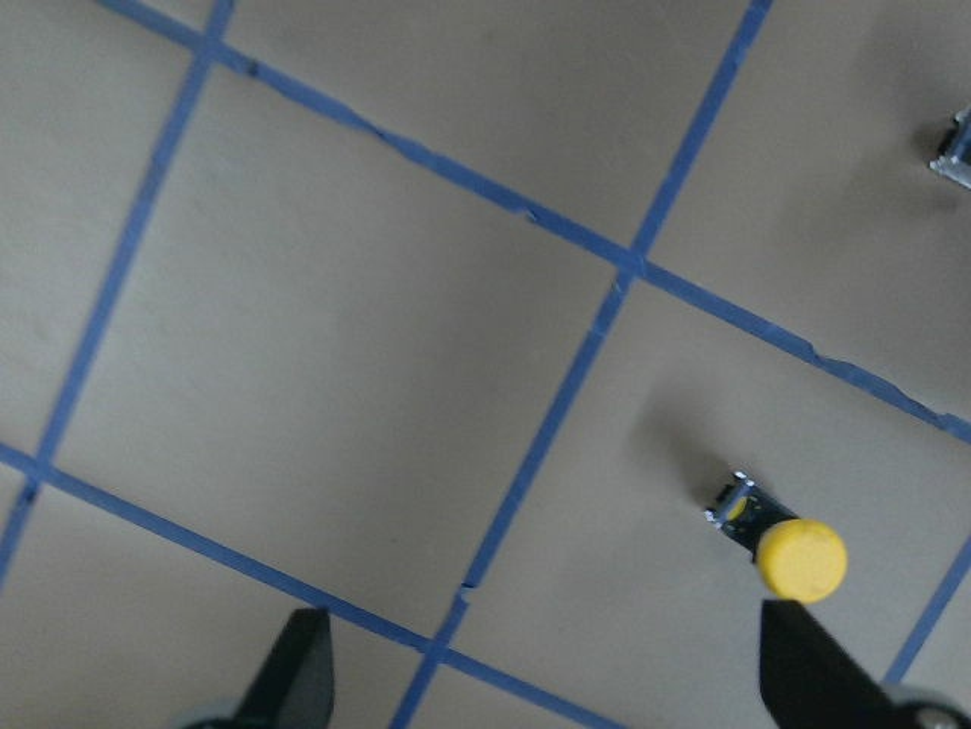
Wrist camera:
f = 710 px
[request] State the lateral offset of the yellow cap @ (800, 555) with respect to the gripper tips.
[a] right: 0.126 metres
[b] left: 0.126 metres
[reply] a
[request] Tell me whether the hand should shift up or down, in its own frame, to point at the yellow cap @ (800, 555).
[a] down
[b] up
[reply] a
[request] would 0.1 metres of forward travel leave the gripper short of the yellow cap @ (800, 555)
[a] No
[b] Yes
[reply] b
